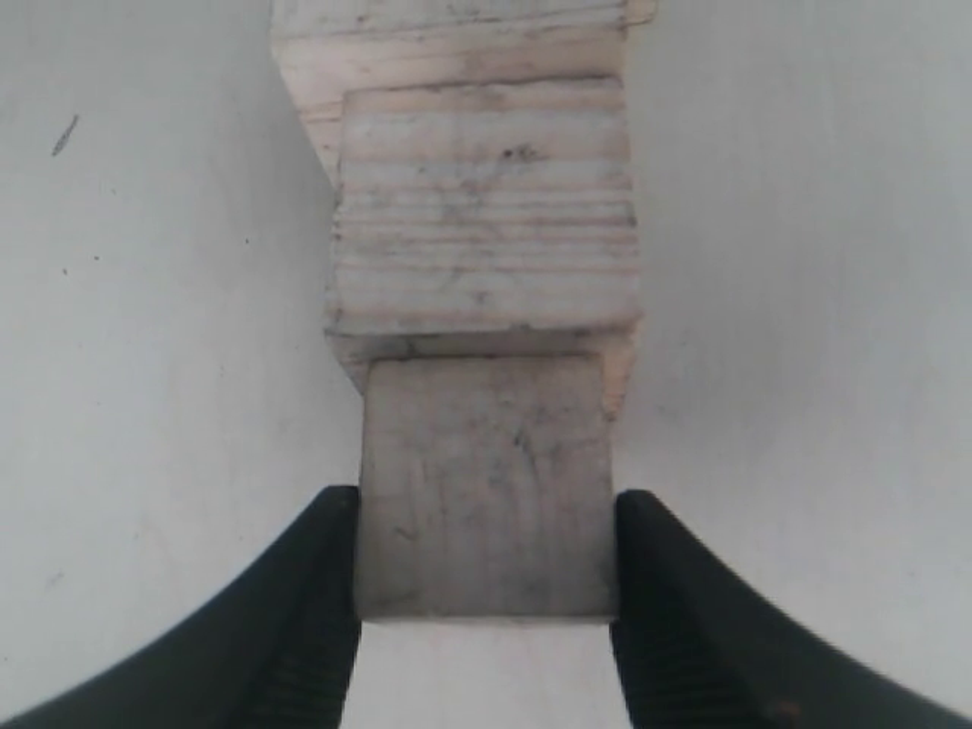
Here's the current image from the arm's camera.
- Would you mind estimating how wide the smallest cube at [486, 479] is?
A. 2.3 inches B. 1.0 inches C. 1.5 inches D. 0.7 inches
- C
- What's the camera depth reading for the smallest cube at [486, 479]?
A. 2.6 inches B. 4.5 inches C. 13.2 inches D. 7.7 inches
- B
